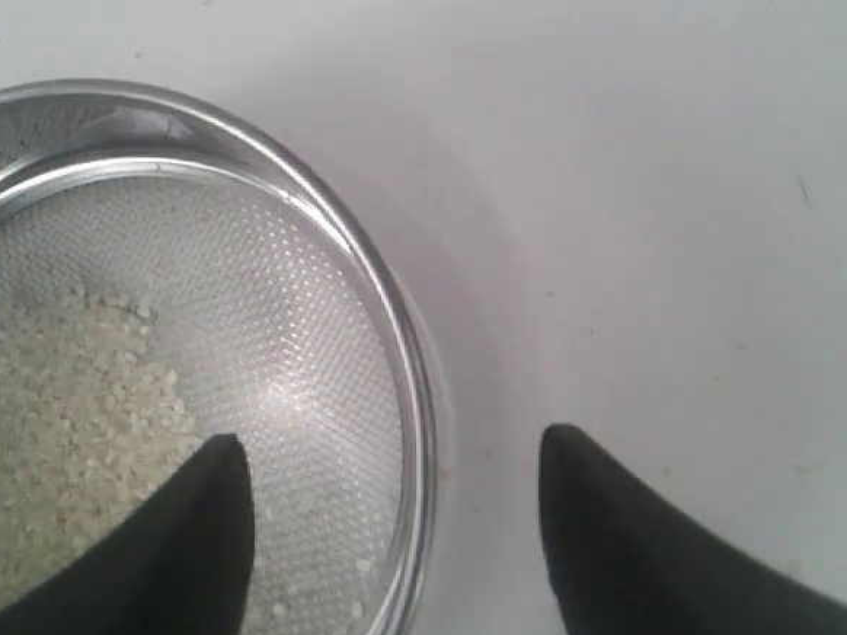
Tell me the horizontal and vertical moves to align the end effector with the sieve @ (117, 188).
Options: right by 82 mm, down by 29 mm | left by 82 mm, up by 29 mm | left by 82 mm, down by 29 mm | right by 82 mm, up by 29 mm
left by 82 mm, up by 29 mm
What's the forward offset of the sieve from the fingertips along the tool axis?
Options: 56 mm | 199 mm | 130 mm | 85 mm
130 mm
